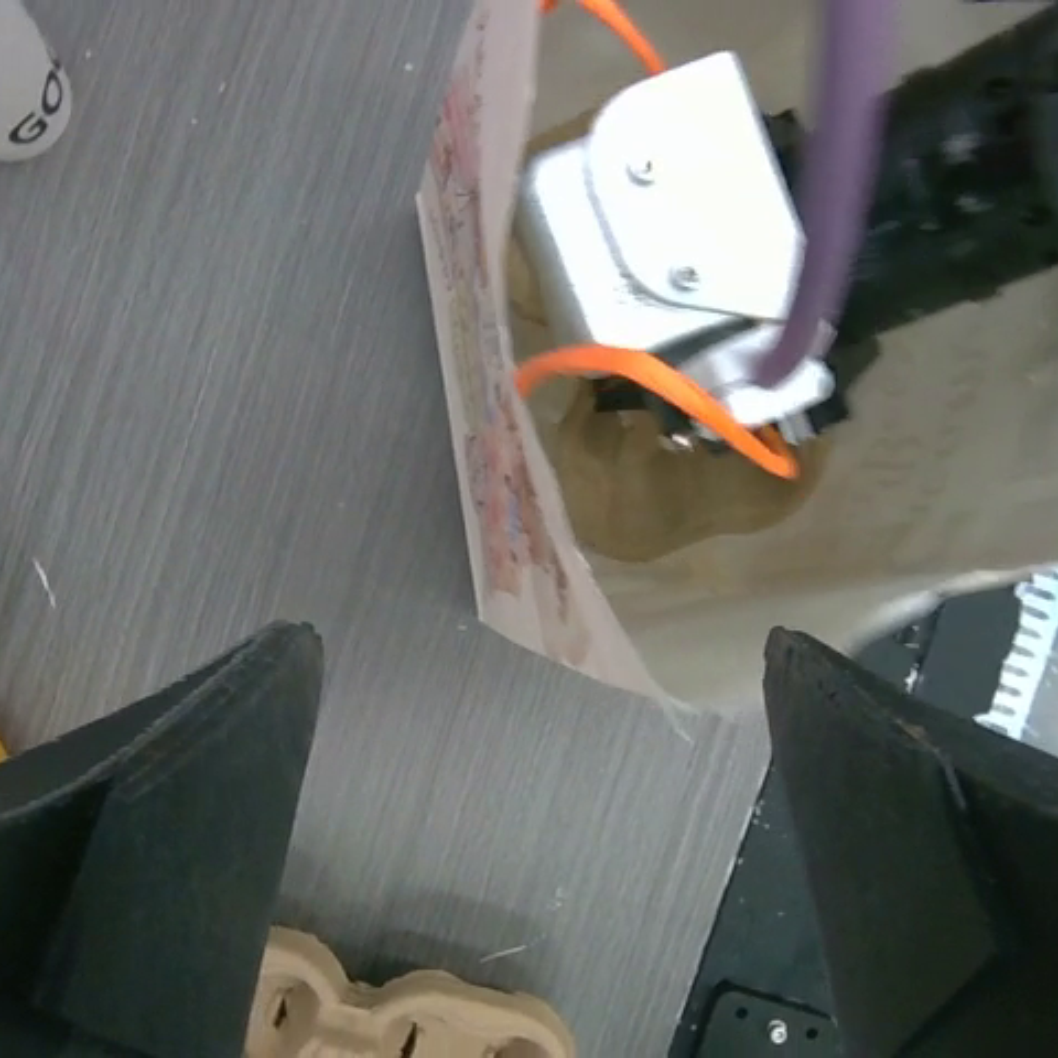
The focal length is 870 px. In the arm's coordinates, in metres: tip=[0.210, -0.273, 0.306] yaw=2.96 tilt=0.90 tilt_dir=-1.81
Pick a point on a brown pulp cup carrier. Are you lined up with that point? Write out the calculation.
Brown pulp cup carrier: at (309, 1012)
Where the gripper would land if lowered straight down: (504, 580)
Gap right in the image ≈ -0.088 m
Gap up in the image ≈ -0.195 m
Image right, in the arm's axes = (cos(yaw), sin(yaw)) = (cos(2.96), sin(2.96)) = (-0.984, 0.181)
Image up, in the arm's axes = (-sin(yaw), cos(yaw)) = (-0.181, -0.984)
Move = gap right × image right + gap up × image up = -0.088 × (-0.984, 0.181) + (-0.195) × (-0.181, -0.984) = (0.122, 0.176) m
New position = tip + move = (0.210, -0.273) + (0.122, 0.176) = (0.332, -0.097) m
Length of the move = √(0.122² + 0.176²) = 0.214 m
Lined up (within 0.02 m)? 0.214 ≥ 0.02, so no
